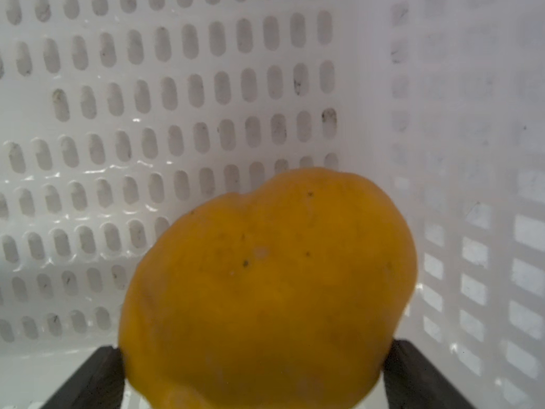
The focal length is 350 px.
<question>Work out where to send the fingers, relative to themselves, to reach the yellow fruit @ column 270, row 290. [mm]</question>
<answer>The move is 6 millimeters right, 25 millimeters up and 1 millimeter back.</answer>
